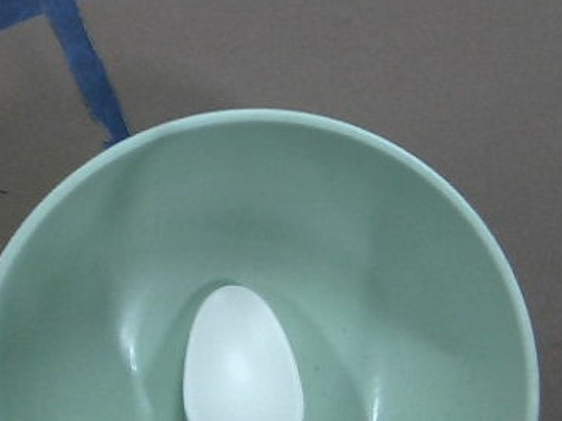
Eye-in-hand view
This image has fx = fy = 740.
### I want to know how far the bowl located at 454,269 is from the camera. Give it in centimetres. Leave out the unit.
20.5

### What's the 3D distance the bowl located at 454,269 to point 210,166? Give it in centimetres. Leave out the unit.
7.1

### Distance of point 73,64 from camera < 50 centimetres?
Yes

